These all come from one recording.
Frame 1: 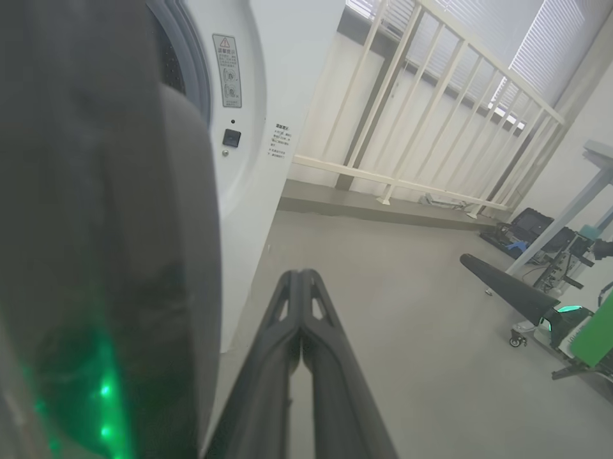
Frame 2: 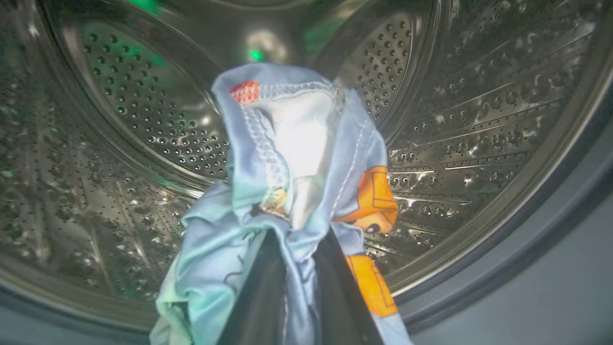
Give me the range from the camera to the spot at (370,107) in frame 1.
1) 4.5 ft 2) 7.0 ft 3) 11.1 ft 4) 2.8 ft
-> 1) 4.5 ft
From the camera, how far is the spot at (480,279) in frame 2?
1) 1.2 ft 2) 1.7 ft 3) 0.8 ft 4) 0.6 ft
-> 4) 0.6 ft
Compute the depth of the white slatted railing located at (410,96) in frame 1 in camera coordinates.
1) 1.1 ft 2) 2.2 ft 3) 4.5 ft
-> 3) 4.5 ft
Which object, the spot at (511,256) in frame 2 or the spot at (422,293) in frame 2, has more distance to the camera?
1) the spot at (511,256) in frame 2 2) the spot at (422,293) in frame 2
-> 2) the spot at (422,293) in frame 2
